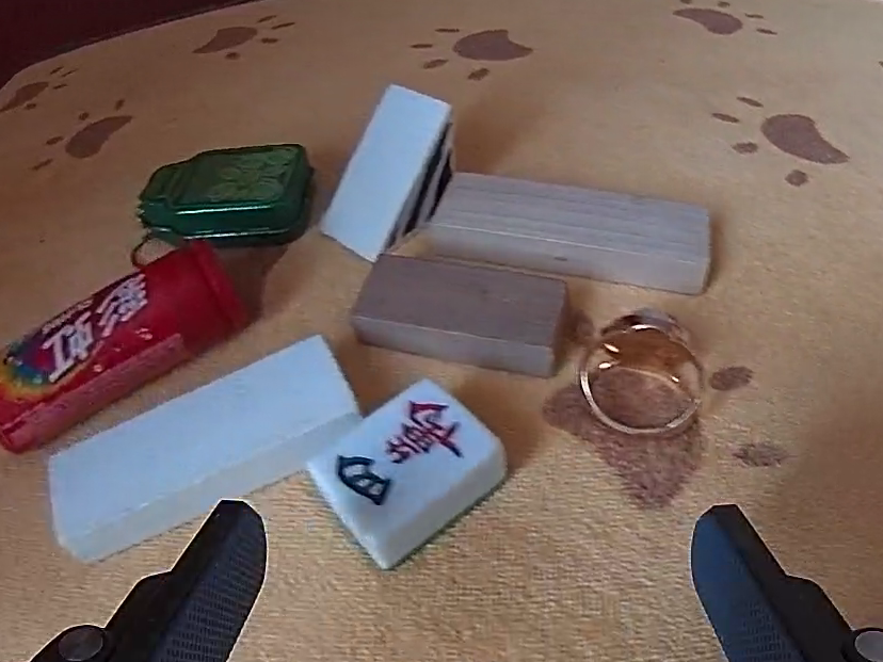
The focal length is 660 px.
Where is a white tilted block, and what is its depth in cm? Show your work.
Position in the image: (386, 171)
Edge pixels: (356, 255), (433, 97)
Size in the image = sqrt((433 - 356)^2 + (255 - 97)^2) = 176 px
Real size ≈ 6.0 cm
Depth = focal length * real size / size in the image = 660 * 6.0 / 176 = 22.5 cm
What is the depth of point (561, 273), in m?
0.21
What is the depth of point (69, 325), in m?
0.17
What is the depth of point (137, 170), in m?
0.27
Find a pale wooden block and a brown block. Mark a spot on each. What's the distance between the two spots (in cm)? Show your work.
Pale wooden block: pixel (571, 235), depth ≈ 20.3 cm
Brown block: pixel (461, 315), depth ≈ 18.4 cm
Difference in the image plane ≈ 4.2 cm
Depth difference = 20.3 - 18.4 = 1.9 cm
Straight-line distance = sqrt(difference in the image plane^2 + depth difference^2) = sqrt(4.2^2 + 1.9^2) = 4.6 cm
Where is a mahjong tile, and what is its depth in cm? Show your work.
Position in the image: (407, 469)
Edge pixels: (340, 521), (476, 418)
Size in the image = sqrt((476 - 340)^2 + (521 - 418)^2) = 171 px
Real size ≈ 3.9 cm
Depth = focal length * real size / size in the image = 660 * 3.9 / 171 = 15.1 cm
